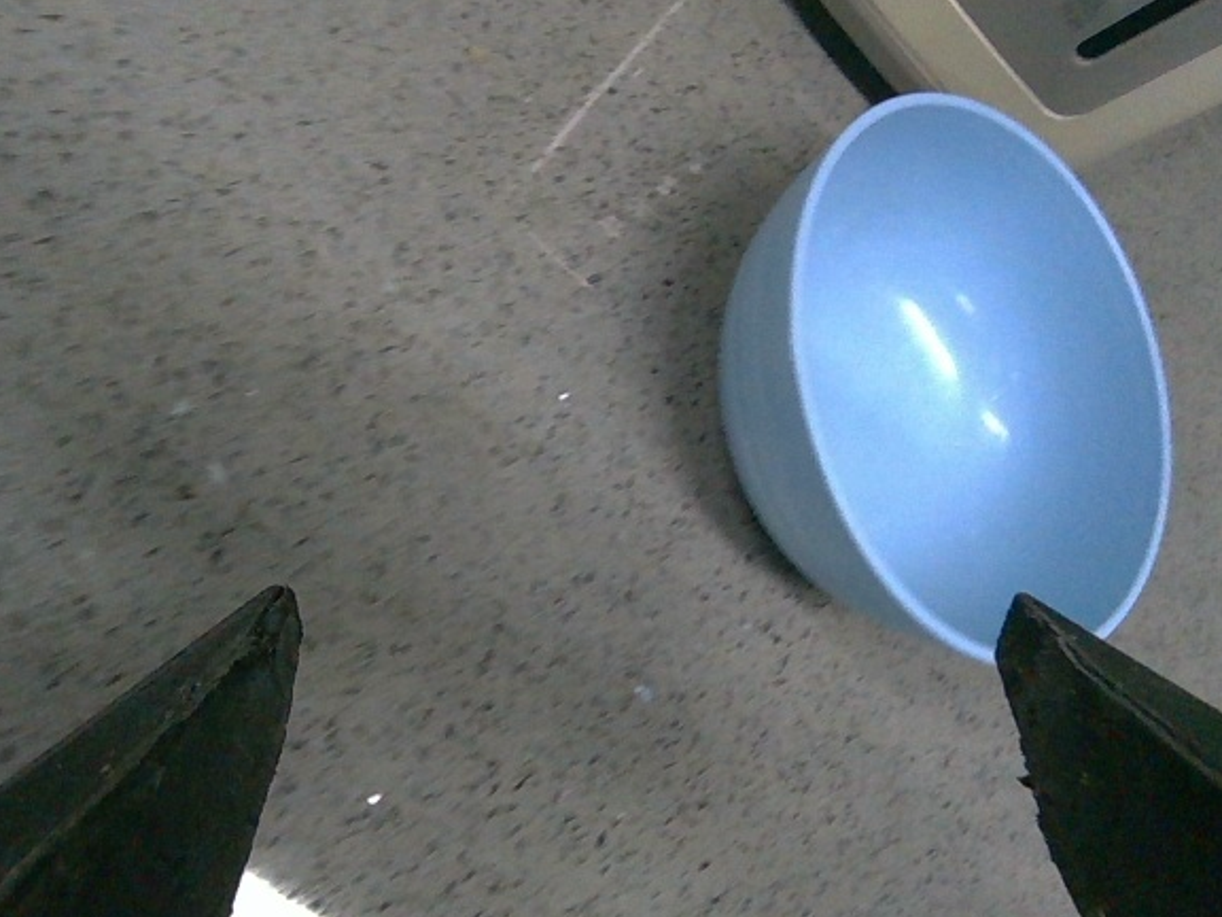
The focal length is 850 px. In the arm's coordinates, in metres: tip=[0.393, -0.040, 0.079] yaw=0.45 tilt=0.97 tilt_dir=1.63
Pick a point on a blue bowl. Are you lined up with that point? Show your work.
Blue bowl: pixel (943, 391)
Spot straight below the gripper: (396, 677)
Error right in the image ≈ 0.157 m
Error up in the image ≈ 0.094 m
Image right, in the arm's axes = (cos(yaw), sin(yaw)) = (cos(0.45), sin(0.45)) = (0.900, 0.435)
Image up, in the arm's axes = (-sin(yaw), cos(yaw)) = (-0.435, 0.900)
Move = error right * image right + error up * image up = 0.157 * (0.900, 0.435) + 0.094 * (-0.435, 0.900) = (0.100, 0.153) m
Target = tip + move = (0.393, -0.040) + (0.100, 0.153) = (0.493, 0.113) m
Length of the move = sqrt(0.100^2 + 0.153^2) = 0.183 m
Lined up (within 0.02 m)? 0.183 >= 0.02, so no
